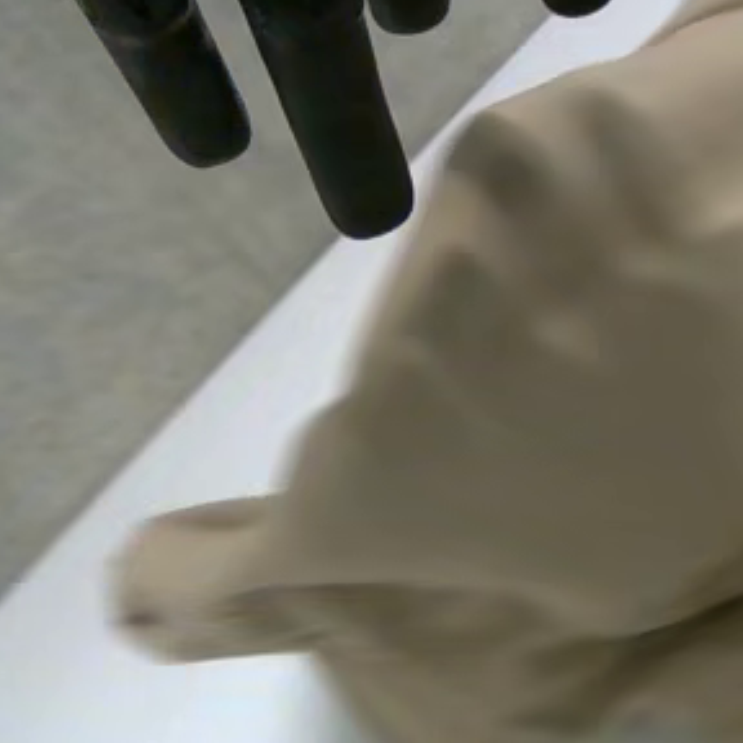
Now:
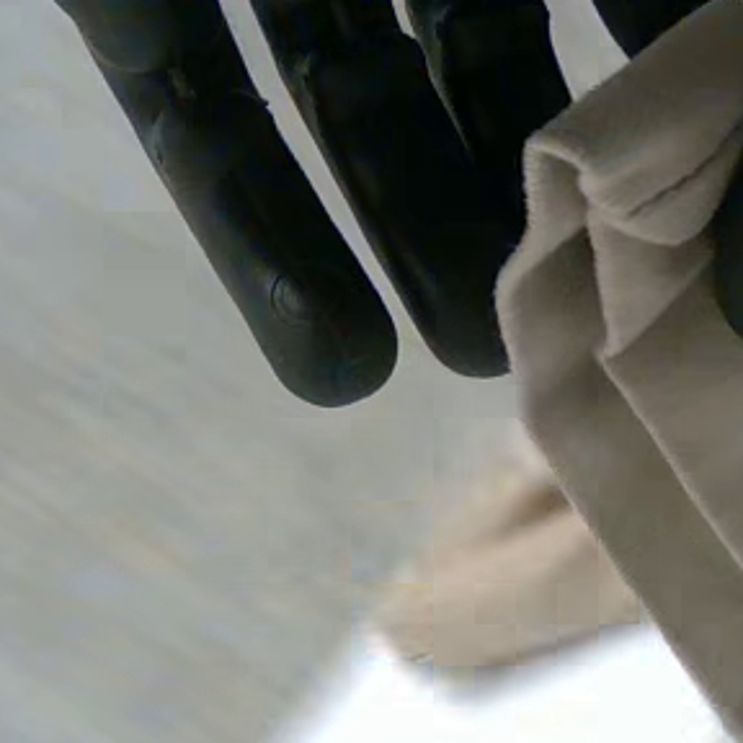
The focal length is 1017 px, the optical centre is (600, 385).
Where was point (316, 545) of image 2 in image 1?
out of view
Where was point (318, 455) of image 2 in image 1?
out of view
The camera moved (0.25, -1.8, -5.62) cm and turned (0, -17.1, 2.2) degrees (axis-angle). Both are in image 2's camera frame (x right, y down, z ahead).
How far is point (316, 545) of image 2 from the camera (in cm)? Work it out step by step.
Match in image 1: out of view, so can't triangulate
Depth ≈ 64.1 cm
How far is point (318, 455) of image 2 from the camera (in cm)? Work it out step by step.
Match in image 1: out of view, so can't triangulate
Depth ≈ 63.5 cm
